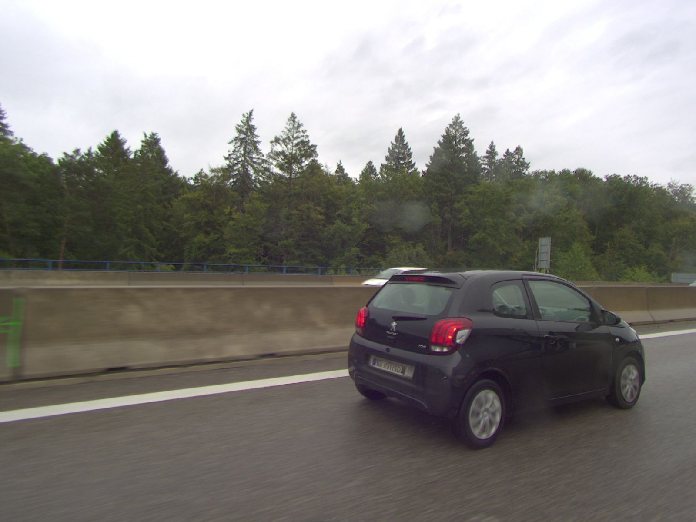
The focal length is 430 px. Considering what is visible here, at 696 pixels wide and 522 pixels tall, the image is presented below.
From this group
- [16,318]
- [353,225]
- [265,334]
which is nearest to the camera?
[265,334]

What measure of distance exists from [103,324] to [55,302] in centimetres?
58

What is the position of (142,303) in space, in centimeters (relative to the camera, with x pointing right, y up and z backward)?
(-268, -54, -546)

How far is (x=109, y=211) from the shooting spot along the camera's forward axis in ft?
145

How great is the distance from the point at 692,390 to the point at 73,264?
1095 cm

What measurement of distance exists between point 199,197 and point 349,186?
20095mm

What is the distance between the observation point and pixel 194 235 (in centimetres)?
5442

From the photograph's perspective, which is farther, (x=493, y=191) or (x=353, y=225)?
(x=493, y=191)

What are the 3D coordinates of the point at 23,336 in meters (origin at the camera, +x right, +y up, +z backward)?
(-3.73, -0.84, -4.73)

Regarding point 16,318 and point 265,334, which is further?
point 16,318

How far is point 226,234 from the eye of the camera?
184 ft

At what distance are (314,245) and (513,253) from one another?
4002cm

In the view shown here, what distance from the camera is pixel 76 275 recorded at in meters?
8.96

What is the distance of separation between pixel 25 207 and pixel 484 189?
60.0 m

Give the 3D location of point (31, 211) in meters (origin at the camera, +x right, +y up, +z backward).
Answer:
(-27.06, 4.08, -35.25)

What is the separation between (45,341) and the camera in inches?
191

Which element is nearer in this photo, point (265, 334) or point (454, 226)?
point (265, 334)

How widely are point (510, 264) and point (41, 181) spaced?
7197 cm

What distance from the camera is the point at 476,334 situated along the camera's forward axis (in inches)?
137

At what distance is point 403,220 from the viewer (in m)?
73.3

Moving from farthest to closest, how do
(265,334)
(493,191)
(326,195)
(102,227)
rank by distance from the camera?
(493,191), (326,195), (102,227), (265,334)

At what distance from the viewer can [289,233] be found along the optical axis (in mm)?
56255

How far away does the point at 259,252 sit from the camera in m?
57.5
